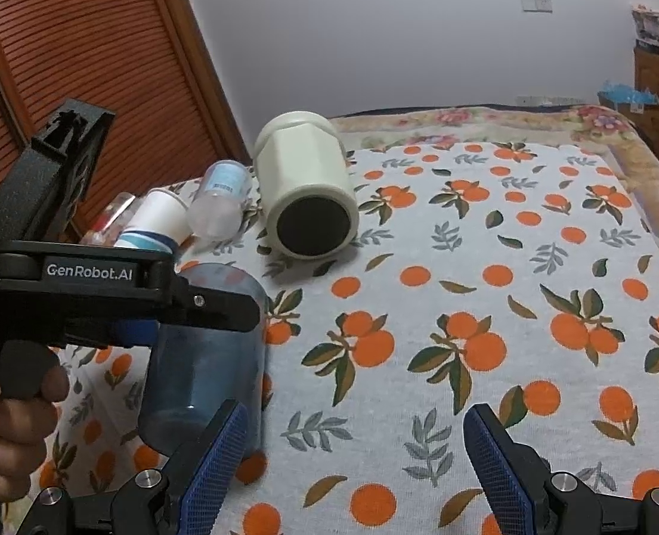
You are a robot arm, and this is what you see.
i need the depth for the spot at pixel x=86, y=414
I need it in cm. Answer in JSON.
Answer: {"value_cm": 22.7}
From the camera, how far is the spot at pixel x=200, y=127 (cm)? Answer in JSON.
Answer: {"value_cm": 125.9}
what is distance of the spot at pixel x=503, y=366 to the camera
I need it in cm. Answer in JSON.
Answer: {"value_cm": 17.3}
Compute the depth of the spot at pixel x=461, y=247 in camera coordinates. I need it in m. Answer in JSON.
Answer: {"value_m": 0.254}
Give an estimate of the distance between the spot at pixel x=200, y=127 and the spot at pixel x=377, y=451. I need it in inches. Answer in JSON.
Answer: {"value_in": 53.7}
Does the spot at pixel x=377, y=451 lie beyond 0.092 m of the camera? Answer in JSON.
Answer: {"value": true}
